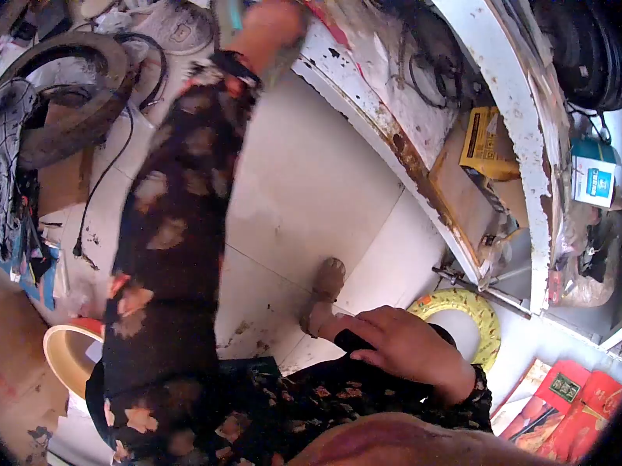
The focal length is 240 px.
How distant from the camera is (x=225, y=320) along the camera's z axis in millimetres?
618

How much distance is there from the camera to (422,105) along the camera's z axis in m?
0.43

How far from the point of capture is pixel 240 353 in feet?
2.19

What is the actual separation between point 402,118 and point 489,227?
1.702 feet

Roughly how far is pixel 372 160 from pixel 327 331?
0.49 metres

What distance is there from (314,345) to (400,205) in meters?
0.57

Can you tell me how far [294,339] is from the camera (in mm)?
739

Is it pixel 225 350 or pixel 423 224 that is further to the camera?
pixel 423 224

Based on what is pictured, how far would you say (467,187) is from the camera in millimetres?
543

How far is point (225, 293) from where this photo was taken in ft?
1.95

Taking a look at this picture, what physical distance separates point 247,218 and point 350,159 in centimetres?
30.2

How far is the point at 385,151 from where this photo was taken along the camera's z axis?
44.0 centimetres

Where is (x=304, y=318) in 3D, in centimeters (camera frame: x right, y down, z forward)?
(-1.7, 25.9, 69.2)

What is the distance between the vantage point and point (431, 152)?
47.9cm

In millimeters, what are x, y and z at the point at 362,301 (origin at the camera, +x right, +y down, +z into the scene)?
(182, 244, 813)

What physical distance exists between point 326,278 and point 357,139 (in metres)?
0.40

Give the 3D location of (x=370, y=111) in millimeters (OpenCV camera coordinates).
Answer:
(112, -222, 390)

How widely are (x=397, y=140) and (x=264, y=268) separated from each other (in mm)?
452

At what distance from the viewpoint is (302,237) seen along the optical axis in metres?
0.65
